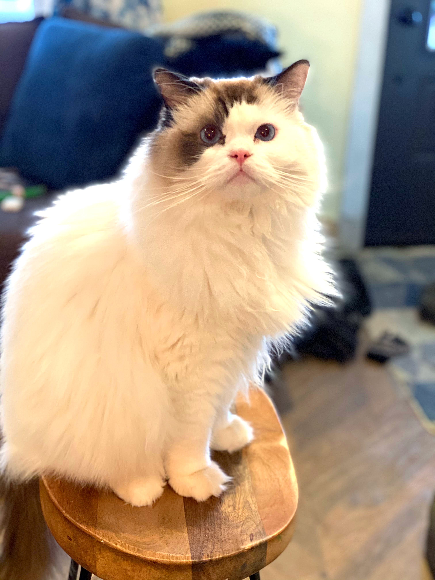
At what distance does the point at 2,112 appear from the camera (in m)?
2.28

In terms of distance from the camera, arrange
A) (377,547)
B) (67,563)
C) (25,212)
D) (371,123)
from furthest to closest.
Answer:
(371,123)
(25,212)
(377,547)
(67,563)

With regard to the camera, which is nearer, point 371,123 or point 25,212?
point 25,212

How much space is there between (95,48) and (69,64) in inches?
5.1

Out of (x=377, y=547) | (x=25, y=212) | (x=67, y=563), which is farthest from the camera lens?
(x=25, y=212)

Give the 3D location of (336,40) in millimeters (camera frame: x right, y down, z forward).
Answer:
(660, -1380, 2639)

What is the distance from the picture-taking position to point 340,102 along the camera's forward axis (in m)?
2.76

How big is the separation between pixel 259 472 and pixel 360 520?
85 cm

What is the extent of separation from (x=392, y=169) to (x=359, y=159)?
0.25 meters

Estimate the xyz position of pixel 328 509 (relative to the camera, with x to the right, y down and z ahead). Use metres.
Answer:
(0.36, 0.70, 1.53)

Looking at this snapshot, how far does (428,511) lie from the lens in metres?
1.50

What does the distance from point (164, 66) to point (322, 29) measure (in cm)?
132

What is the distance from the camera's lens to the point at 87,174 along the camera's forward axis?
1.76m

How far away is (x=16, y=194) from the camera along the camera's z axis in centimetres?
182

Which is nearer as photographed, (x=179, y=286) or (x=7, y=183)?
(x=179, y=286)

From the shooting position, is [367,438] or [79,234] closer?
[79,234]

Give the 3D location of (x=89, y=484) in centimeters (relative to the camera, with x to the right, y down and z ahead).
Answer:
(-21, 32, 78)

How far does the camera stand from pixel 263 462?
863mm

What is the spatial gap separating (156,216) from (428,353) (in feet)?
6.31

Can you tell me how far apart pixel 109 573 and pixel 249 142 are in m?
0.66

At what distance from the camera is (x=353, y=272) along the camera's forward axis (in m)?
2.51

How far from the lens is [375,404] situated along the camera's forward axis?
1955 millimetres

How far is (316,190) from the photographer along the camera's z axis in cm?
72
